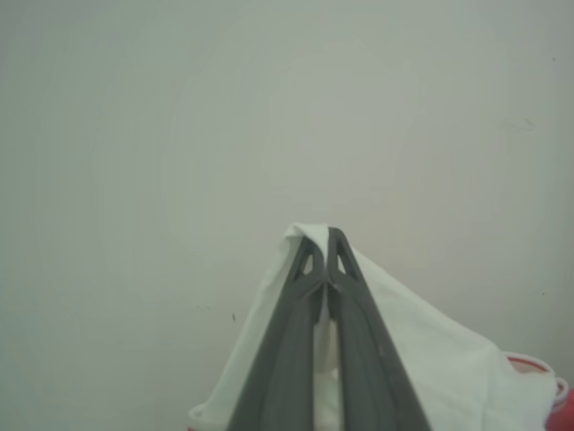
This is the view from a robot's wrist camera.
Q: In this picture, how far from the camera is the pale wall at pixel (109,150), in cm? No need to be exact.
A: 28cm
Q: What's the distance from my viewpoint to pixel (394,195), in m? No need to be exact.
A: 0.39m
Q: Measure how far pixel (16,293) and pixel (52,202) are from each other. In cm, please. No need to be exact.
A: 9cm
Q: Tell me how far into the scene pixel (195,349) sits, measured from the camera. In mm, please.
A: 327mm
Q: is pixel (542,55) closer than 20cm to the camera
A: No
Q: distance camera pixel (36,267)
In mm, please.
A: 277mm
